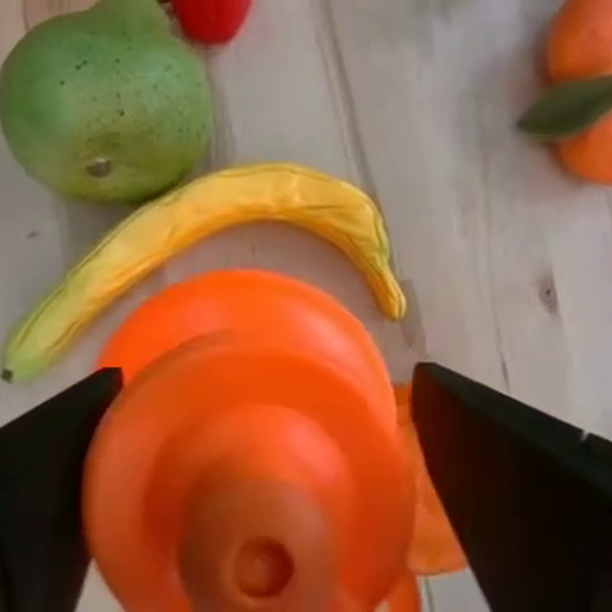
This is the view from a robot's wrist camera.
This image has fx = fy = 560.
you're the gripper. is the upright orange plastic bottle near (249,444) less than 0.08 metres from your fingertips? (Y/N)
Y
